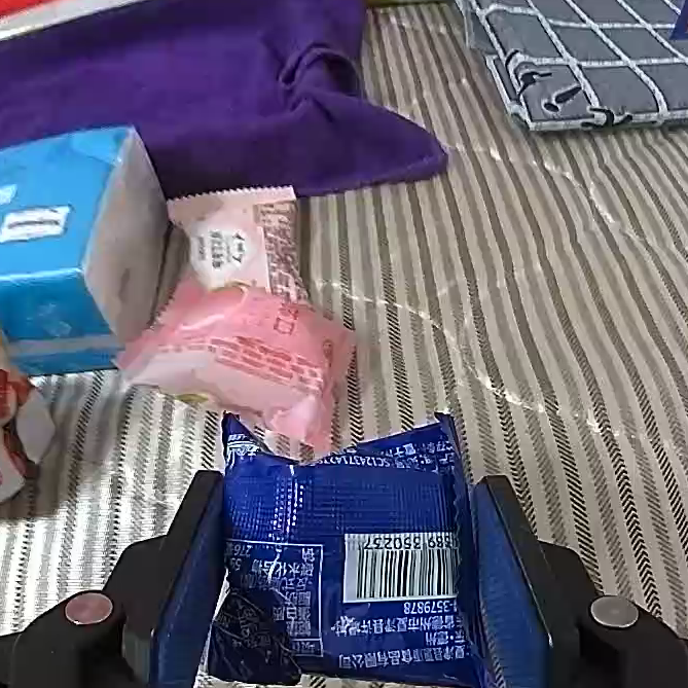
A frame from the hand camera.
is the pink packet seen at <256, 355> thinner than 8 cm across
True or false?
true
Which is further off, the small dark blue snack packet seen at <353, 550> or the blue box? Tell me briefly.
The blue box sits farther back.
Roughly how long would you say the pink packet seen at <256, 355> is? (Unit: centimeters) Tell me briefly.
I make the pink packet seen at <256, 355> about 6.2 cm.
